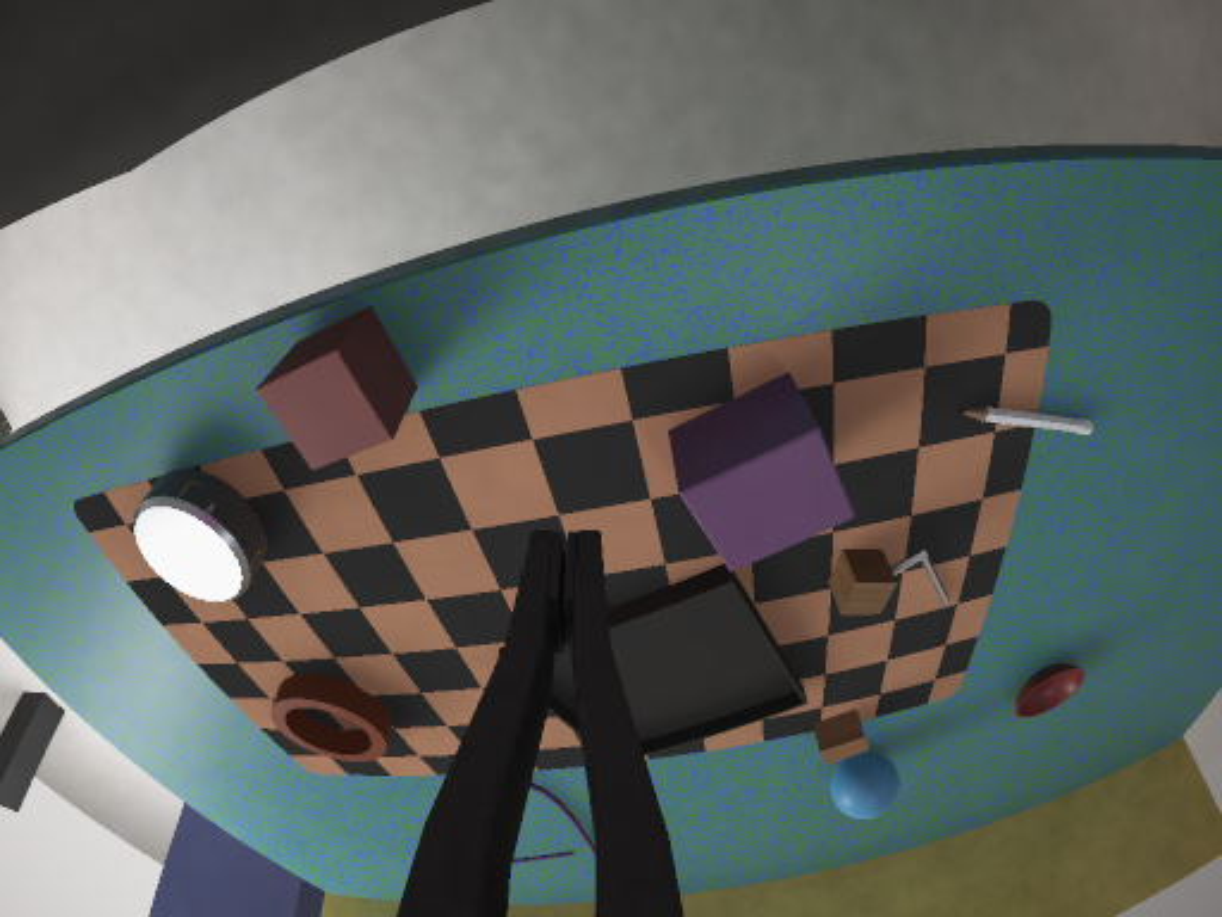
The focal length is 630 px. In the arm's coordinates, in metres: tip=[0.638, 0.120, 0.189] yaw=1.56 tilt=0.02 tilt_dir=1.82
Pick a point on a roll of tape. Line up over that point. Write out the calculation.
Roll of tape: pixel (335, 700)
Where the gripper would land: (583, 284)
Offset right in the picture ≈ -0.202 m
Offset up in the picture ≈ -0.297 m
Picture right, in the arm's axes = (cos(yaw), sin(yaw)) = (cos(1.56), sin(1.56)) = (0.011, 1.000)
Picture up, in the arm's axes = (-sin(yaw), cos(yaw)) = (-1.000, 0.011)
Move = offset right × picture right + offset up × picture up = -0.202 × (0.011, 1.000) + (-0.297) × (-1.000, 0.011) = (0.295, -0.205) m
New position = tip + move = (0.638, 0.120) + (0.295, -0.205) = (0.933, -0.085) m
Length of the move = √(0.295² + (-0.205)²) = 0.359 m
Lined up already (within 0.02 m)? 0.359 ≥ 0.02, so no
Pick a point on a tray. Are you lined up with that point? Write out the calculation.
Tray: pixel (690, 662)
Where the gripper would land: (583, 284)
Offset right in the picture ≈ 0.063 m
Offset up in the picture ≈ -0.265 m
Picture right, in the arm's axes = (cos(yaw), sin(yaw)) = (cos(1.56), sin(1.56)) = (0.011, 1.000)
Picture up, in the arm's axes = (-sin(yaw), cos(yaw)) = (-1.000, 0.011)
Move = offset right × picture right + offset up × picture up = 0.063 × (0.011, 1.000) + (-0.265) × (-1.000, 0.011) = (0.266, 0.060) m
New position = tip + move = (0.638, 0.120) + (0.266, 0.060) = (0.904, 0.180) m
Length of the move = √(0.266² + 0.060²) = 0.273 m
Lined up (within 0.02 m)? 0.273 ≥ 0.02, so no
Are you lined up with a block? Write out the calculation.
Block: pixel (757, 474)
Where the gripper would land: (583, 284)
Offset right in the picture ≈ 0.073 m
Offset up in the picture ≈ -0.065 m
Picture right, in the arm's axes = (cos(yaw), sin(yaw)) = (cos(1.56), sin(1.56)) = (0.011, 1.000)
Picture up, in the arm's axes = (-sin(yaw), cos(yaw)) = (-1.000, 0.011)
Move = offset right × picture right + offset up × picture up = 0.073 × (0.011, 1.000) + (-0.065) × (-1.000, 0.011) = (0.066, 0.072) m
New position = tip + move = (0.638, 0.120) + (0.066, 0.072) = (0.704, 0.192) m
Length of the move = √(0.066² + 0.072²) = 0.098 m
Lined up (within 0.02 m)? 0.098 ≥ 0.02, so no
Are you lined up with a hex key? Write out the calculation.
Hex key: pixel (929, 569)
Where the gripper would land: (583, 284)
Offset right in the picture ≈ 0.217 m
Offset up in the picture ≈ -0.184 m
Picture right, in the arm's axes = (cos(yaw), sin(yaw)) = (cos(1.56), sin(1.56)) = (0.011, 1.000)
Picture up, in the arm's axes = (-sin(yaw), cos(yaw)) = (-1.000, 0.011)
Move = offset right × picture right + offset up × picture up = 0.217 × (0.011, 1.000) + (-0.184) × (-1.000, 0.011) = (0.186, 0.215) m
New position = tip + move = (0.638, 0.120) + (0.186, 0.215) = (0.824, 0.335) m
Length of the move = √(0.186² + 0.215²) = 0.284 m
Lined up (within 0.02 m)? 0.284 ≥ 0.02, so no
